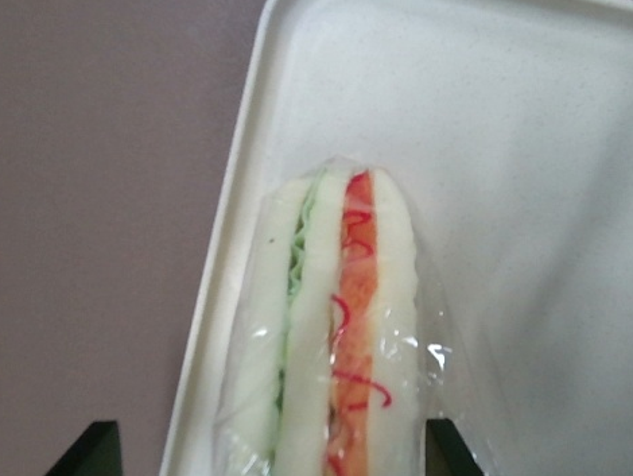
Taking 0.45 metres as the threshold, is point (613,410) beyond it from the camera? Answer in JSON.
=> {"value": false}
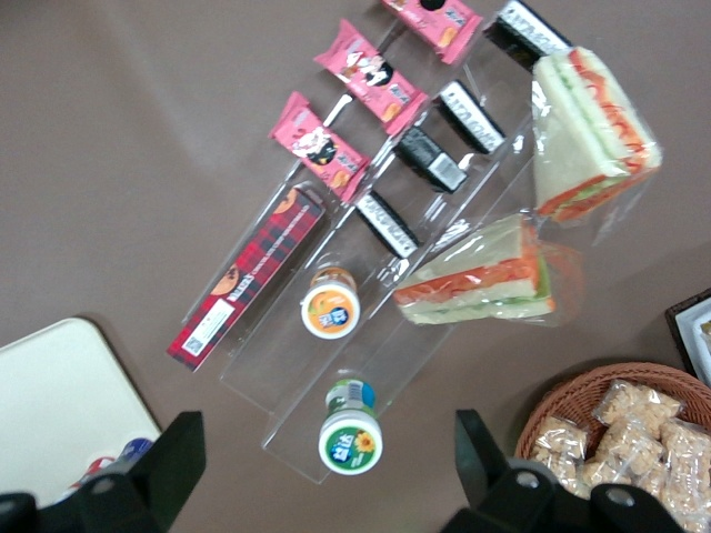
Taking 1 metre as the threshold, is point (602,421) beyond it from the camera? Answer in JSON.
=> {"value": false}
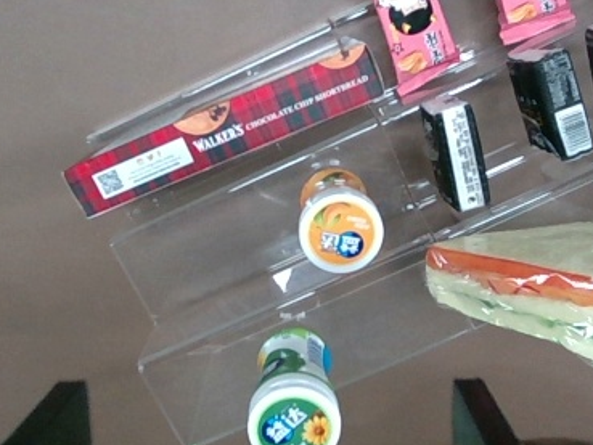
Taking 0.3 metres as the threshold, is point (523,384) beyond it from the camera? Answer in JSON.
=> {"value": true}
